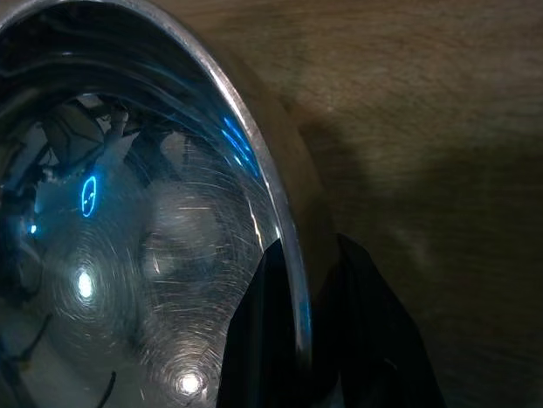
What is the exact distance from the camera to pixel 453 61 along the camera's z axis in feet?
0.365

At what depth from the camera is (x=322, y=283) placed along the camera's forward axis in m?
0.073

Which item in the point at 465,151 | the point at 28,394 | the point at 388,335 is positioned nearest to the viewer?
the point at 388,335

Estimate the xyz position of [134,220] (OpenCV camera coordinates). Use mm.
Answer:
(-53, 6, 136)

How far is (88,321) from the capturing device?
0.148 meters

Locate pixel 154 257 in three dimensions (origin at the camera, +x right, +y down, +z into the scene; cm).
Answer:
(-4.3, 2.0, 13.1)

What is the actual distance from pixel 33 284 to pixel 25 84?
0.283 ft

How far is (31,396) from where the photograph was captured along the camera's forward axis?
15.2 cm

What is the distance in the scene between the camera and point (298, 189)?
70 mm

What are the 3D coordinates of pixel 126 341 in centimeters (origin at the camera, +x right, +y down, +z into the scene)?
(-5.8, 5.4, 14.0)

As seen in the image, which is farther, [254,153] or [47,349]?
[47,349]

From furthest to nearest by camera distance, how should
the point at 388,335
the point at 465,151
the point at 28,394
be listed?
the point at 28,394 > the point at 465,151 > the point at 388,335

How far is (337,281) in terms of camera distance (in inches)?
3.08

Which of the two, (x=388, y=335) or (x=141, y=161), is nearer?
(x=388, y=335)

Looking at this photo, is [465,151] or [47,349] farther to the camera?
[47,349]

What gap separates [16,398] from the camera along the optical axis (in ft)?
0.514

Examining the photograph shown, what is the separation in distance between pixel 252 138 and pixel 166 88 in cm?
6.4

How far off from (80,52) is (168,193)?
0.053 meters

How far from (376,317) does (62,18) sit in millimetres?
108

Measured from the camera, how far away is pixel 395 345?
2.51 inches

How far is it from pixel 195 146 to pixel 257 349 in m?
0.079

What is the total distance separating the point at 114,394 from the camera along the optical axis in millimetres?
141

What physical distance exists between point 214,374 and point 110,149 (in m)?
0.092
